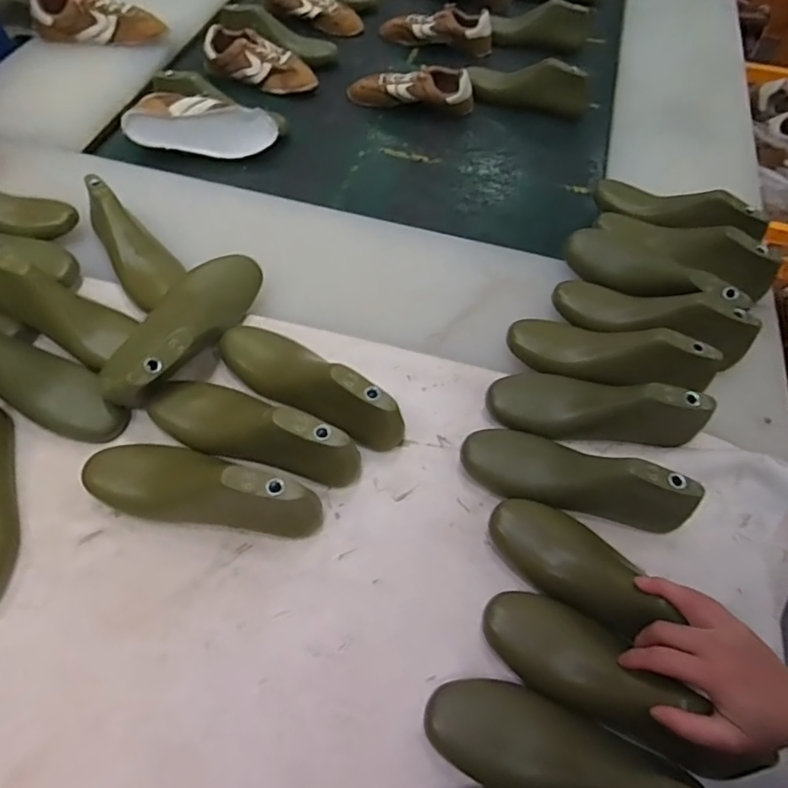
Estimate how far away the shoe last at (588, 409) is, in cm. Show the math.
Endpoints: (486, 398), (709, 421)
Physical size ≈ 24.3 cm
Size in pixels = sqrt((709 - 486)^2 + (421 - 398)^2) = 224 px
Focal length ≈ 550 px
Depth = focal length * physical size / size in pixels = 550 * 24.3 / 224 = 59.7 cm
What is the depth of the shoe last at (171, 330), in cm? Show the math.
Endpoints: (101, 392), (258, 264)
Physical size ≈ 23.4 cm
Size in pixels = sqrt((258 - 101)^2 + (392 - 264)^2) = 203 px
Depth = focal length * physical size / size in pixels = 550 * 23.4 / 203 = 63.4 cm
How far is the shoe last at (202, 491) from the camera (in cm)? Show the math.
Endpoints: (81, 474), (322, 505)
Physical size ≈ 23.9 cm
Size in pixels = sqrt((322 - 81)^2 + (505 - 474)^2) = 243 px
Depth = focal length * physical size / size in pixels = 550 * 23.9 / 243 = 54.1 cm
